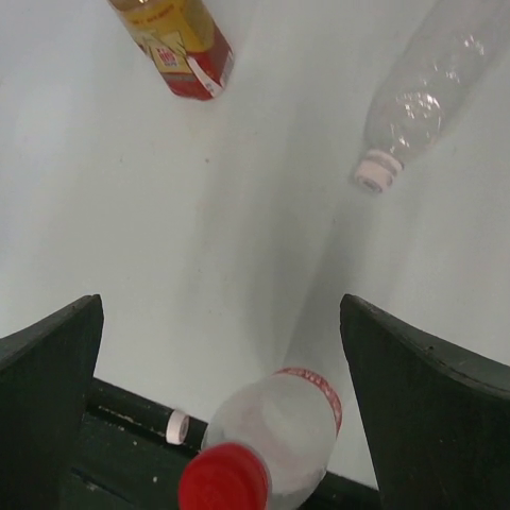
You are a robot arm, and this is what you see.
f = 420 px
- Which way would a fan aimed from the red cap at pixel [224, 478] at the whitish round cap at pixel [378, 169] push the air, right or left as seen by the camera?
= right
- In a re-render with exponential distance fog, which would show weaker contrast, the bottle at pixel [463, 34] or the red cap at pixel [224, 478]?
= the bottle
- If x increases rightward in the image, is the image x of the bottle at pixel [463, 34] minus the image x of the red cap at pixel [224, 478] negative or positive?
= positive
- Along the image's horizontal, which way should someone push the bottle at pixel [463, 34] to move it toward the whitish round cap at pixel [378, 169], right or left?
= left
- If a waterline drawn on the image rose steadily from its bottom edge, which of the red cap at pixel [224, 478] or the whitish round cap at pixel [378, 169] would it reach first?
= the red cap
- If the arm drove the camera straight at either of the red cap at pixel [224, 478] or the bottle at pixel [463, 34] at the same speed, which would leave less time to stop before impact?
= the red cap
